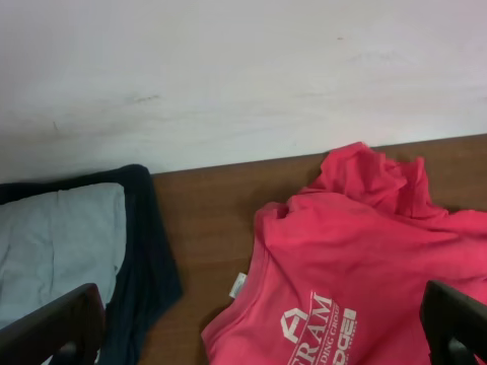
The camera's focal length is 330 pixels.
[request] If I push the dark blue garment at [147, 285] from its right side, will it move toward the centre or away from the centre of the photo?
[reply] away from the centre
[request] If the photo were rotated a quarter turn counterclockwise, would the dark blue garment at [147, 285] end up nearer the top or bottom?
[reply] bottom
